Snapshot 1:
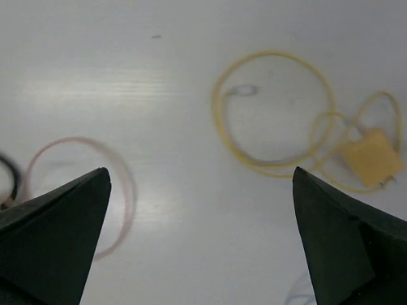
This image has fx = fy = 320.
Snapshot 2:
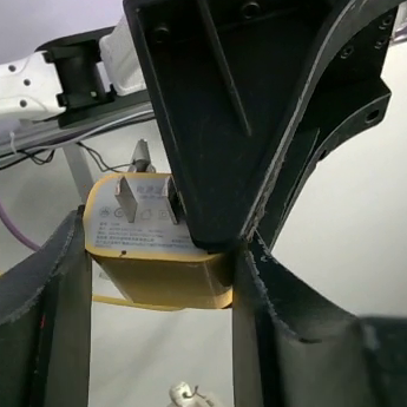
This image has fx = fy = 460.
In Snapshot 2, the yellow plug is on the left.
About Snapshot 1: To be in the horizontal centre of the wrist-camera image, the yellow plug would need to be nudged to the left.
